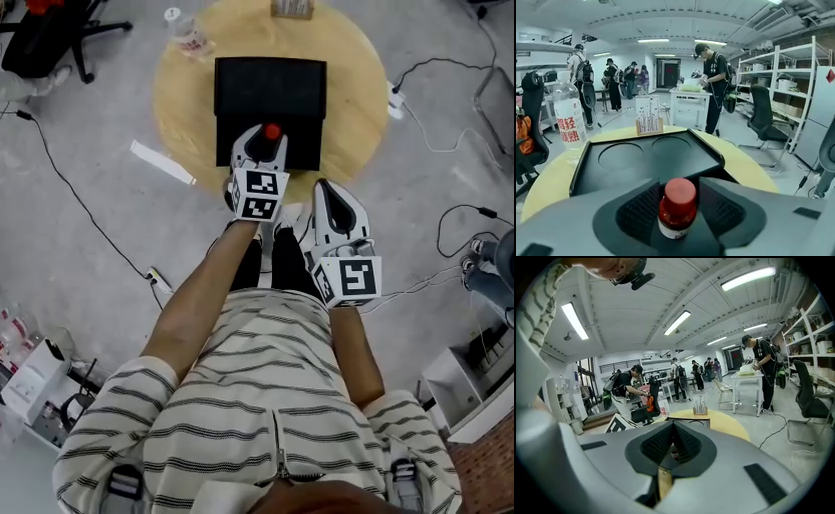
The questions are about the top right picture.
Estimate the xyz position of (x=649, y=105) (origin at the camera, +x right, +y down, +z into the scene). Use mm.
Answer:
(-98, -82, 414)

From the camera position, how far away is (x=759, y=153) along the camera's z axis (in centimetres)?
157.1

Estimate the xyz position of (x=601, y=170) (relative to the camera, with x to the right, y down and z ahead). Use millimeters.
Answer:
(-119, 69, 159)

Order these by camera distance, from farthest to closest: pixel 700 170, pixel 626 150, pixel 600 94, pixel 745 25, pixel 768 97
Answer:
pixel 600 94 > pixel 745 25 > pixel 768 97 > pixel 626 150 > pixel 700 170

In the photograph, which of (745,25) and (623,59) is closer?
(745,25)

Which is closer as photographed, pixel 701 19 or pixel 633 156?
pixel 633 156

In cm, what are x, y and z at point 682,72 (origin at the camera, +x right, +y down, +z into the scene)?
(28.9, -250.5, 480.7)

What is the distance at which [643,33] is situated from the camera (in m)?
3.60

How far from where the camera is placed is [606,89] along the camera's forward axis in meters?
3.03

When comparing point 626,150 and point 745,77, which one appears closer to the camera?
point 626,150

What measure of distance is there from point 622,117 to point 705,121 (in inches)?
82.72

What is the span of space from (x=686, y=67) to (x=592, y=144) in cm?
531.1

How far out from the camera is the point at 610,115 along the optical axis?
2.89 m

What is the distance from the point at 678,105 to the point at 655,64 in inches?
166.56

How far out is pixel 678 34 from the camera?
3789mm

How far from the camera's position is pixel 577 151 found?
22.6 centimetres

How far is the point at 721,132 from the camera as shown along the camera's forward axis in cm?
224.2

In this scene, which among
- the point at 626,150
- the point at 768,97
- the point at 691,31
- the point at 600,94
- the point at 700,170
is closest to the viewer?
the point at 700,170

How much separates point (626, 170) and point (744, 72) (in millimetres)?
4413

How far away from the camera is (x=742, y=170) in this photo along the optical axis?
26.2 cm

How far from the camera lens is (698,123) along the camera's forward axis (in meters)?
2.51

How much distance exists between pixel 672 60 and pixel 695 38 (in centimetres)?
141.5

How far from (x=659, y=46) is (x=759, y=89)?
4915 millimetres
